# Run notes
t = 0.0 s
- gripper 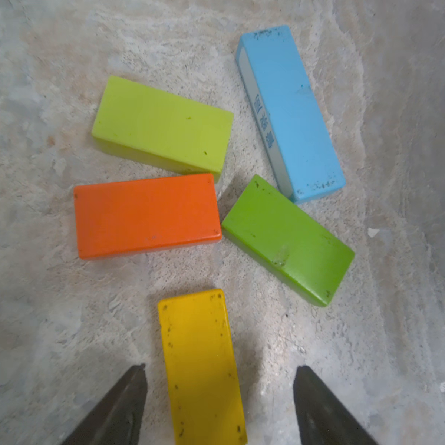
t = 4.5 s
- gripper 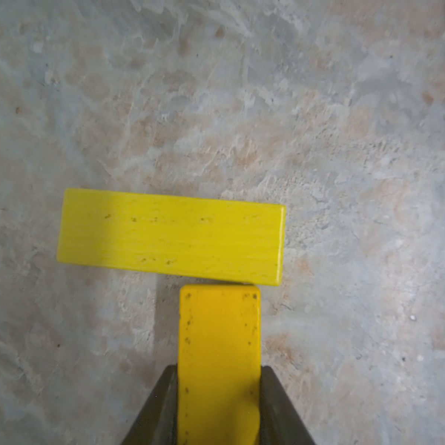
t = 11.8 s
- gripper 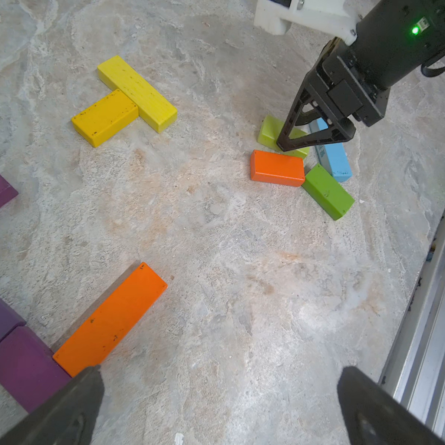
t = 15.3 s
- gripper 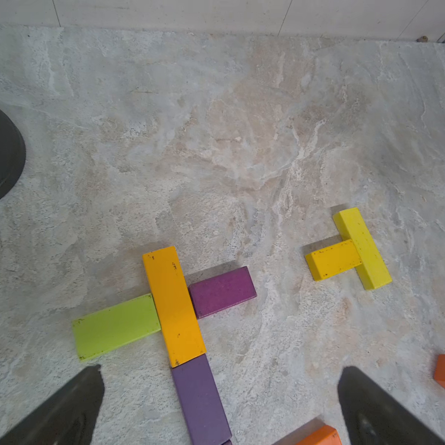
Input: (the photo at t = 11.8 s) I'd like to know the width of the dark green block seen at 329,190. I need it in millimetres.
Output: about 33 millimetres
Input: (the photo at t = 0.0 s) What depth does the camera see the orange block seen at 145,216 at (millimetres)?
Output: about 102 millimetres
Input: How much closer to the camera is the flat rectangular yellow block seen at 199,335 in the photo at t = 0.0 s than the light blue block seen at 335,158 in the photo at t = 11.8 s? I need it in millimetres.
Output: 197 millimetres
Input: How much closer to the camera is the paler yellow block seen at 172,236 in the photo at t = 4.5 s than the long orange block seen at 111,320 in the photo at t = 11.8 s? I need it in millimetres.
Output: 96 millimetres
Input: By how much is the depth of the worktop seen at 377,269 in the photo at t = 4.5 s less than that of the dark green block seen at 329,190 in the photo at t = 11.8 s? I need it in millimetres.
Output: 182 millimetres
